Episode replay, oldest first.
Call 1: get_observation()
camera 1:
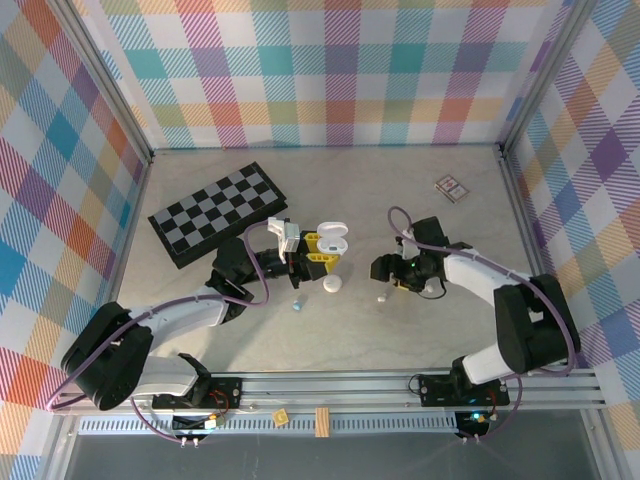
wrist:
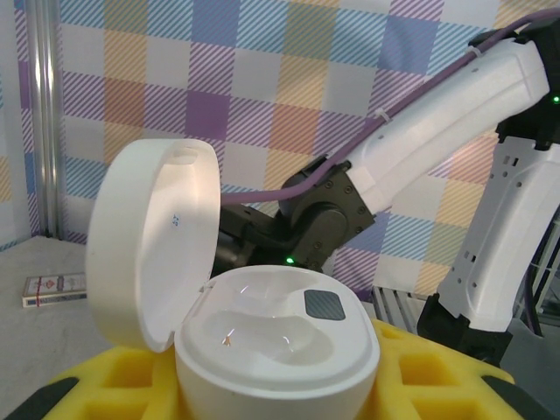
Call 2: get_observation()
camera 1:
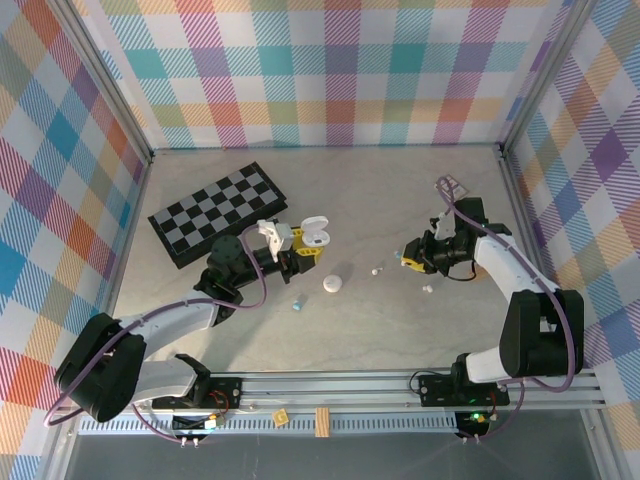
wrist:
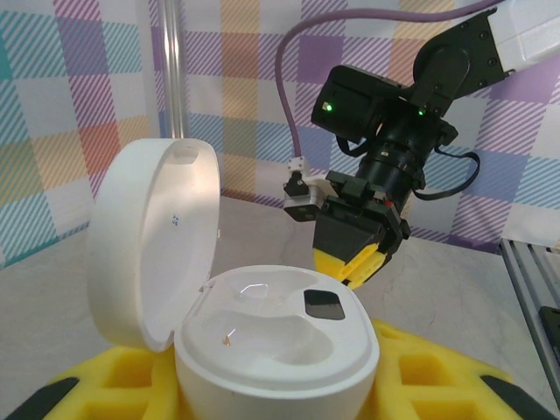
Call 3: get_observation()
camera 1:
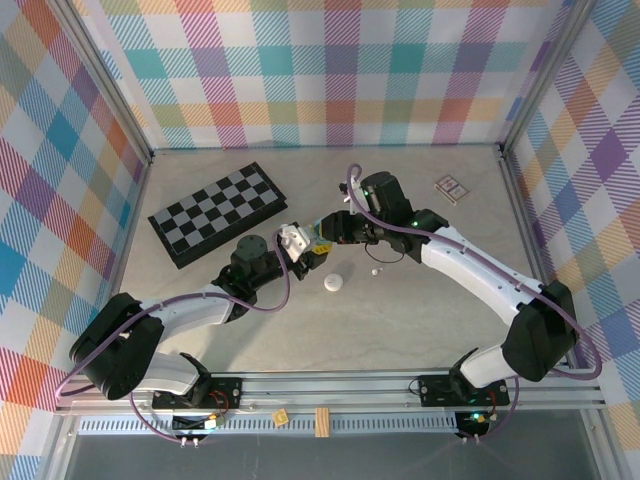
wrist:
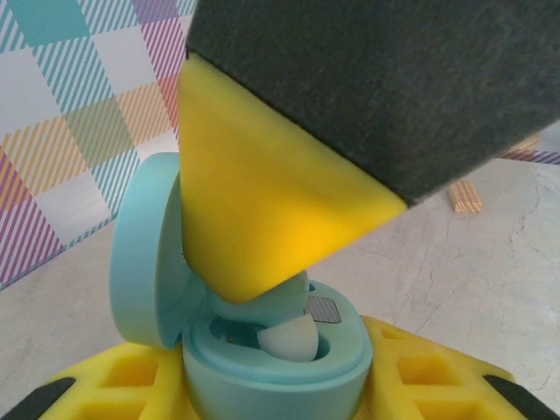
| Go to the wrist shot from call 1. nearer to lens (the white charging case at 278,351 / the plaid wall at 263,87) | The white charging case |
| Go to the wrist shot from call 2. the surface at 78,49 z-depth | 581 mm |
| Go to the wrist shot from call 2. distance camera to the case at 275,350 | 59 mm |
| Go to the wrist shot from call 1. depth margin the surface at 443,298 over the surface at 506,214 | 57 mm |
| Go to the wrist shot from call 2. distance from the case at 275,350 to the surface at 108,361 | 33 mm |
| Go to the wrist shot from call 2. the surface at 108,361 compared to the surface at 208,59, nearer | The surface at 108,361 |
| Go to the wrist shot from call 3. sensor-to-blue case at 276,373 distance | 54 mm |
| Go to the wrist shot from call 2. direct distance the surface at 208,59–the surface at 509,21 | 622 mm |
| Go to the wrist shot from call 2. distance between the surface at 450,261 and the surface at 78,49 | 729 mm |
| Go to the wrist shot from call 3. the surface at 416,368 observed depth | 66 mm |
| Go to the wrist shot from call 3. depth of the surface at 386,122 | 38 mm |
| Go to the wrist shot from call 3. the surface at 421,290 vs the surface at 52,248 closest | The surface at 421,290 |
